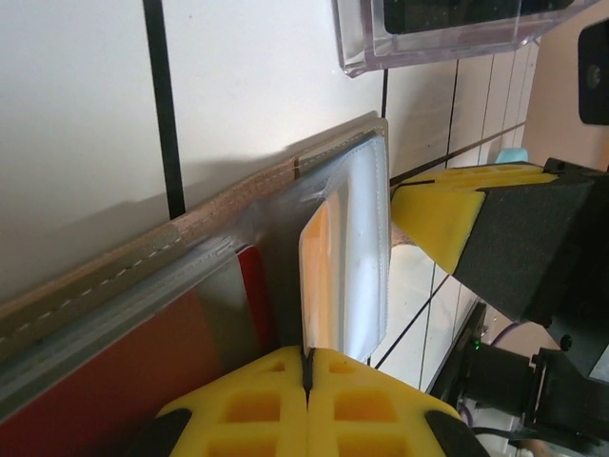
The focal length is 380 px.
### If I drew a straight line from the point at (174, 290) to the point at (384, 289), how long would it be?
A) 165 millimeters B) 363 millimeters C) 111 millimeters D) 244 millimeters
C

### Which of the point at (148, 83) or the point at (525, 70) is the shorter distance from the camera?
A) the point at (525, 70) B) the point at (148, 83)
B

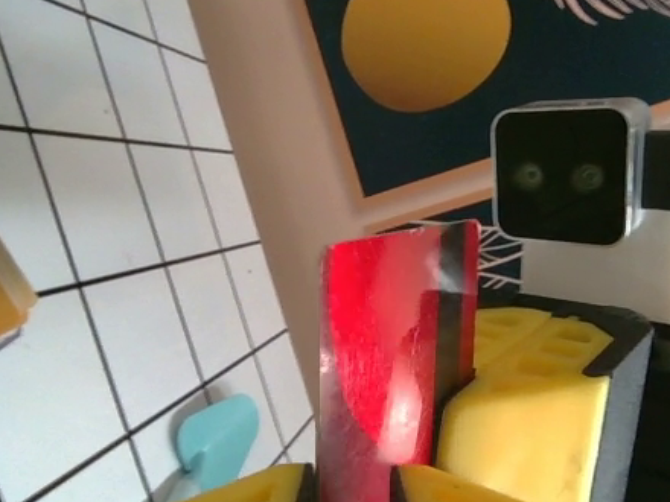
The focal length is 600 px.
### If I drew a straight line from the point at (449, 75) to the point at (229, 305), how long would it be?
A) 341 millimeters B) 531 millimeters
A

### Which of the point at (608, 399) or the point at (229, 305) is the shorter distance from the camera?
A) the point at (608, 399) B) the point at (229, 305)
A

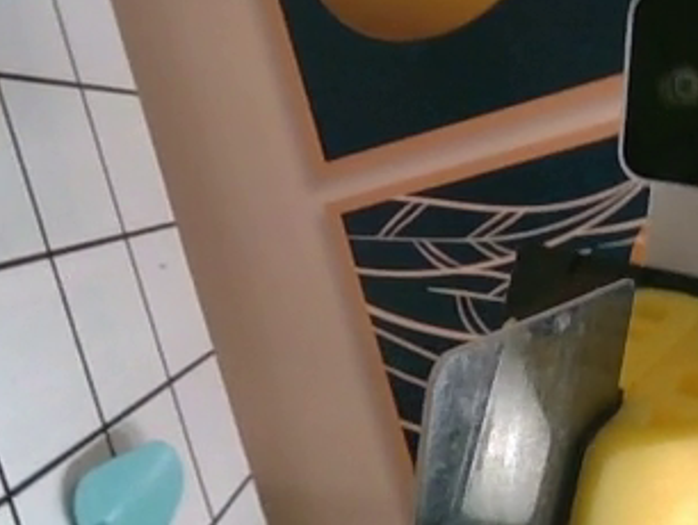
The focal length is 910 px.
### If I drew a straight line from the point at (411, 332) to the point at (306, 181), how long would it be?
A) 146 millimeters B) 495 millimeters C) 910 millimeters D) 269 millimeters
A

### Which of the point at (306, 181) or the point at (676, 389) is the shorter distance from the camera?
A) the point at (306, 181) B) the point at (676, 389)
B

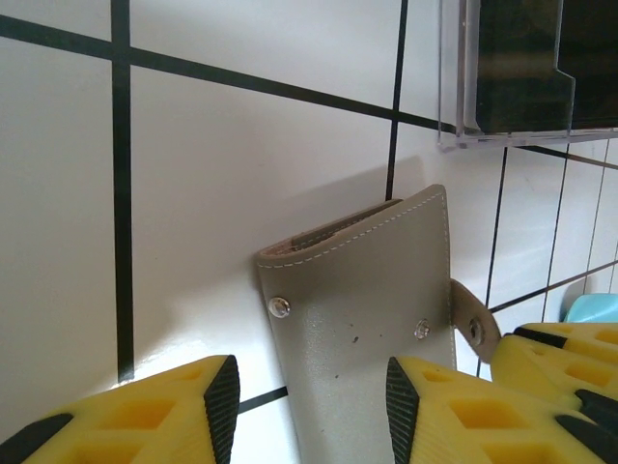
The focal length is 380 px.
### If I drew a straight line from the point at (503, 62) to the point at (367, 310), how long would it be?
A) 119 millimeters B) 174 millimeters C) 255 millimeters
A

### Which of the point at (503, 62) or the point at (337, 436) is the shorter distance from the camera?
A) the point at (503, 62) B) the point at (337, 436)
B

